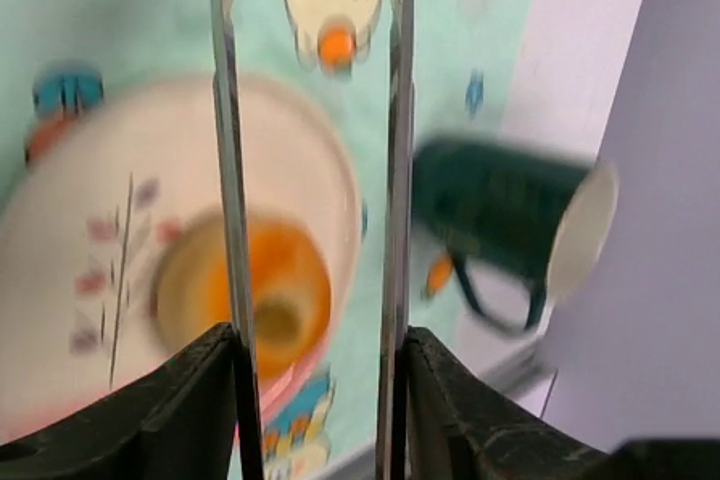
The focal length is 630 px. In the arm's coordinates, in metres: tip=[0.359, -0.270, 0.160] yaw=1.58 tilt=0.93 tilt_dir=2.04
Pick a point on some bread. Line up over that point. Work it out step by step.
Bread: at (289, 271)
Where the gripper would land: (39, 195)
Gap right in the picture ≈ 0.083 m
Gap up in the picture ≈ -0.055 m
Picture right, in the arm's axes = (cos(yaw), sin(yaw)) = (cos(1.58), sin(1.58)) = (-0.009, 1.000)
Picture up, in the arm's axes = (-sin(yaw), cos(yaw)) = (-1.000, -0.009)
Move = gap right × picture right + gap up × picture up = 0.083 × (-0.009, 1.000) + (-0.055) × (-1.000, -0.009) = (0.054, 0.083) m
Goal = tip + move = (0.359, -0.270) + (0.054, 0.083) = (0.413, -0.187) m
Distance to move = √(0.054² + 0.083²) = 0.099 m
Lined up before the move (within 0.02 m)? 0.099 ≥ 0.02, so no
